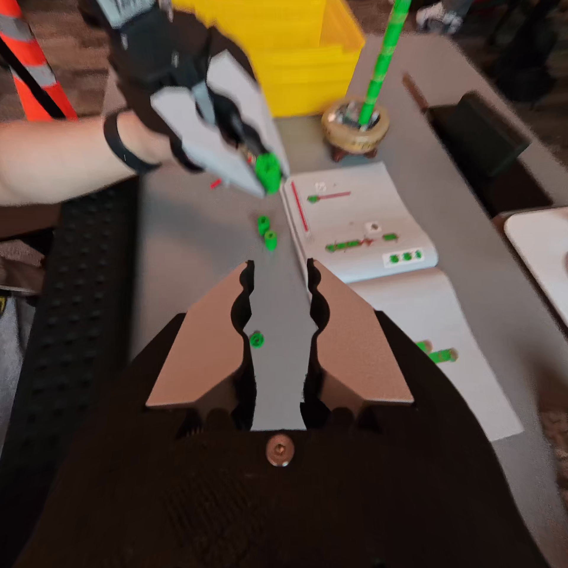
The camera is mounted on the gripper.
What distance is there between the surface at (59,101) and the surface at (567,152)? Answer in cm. About 268.1 cm, straight-line.
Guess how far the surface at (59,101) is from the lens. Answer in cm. That's 94.9 cm.
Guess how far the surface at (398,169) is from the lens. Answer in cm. It's about 38.6 cm away.
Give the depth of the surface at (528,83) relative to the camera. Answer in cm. Looks like 156.5 cm.
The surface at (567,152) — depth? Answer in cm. The depth is 146.0 cm.
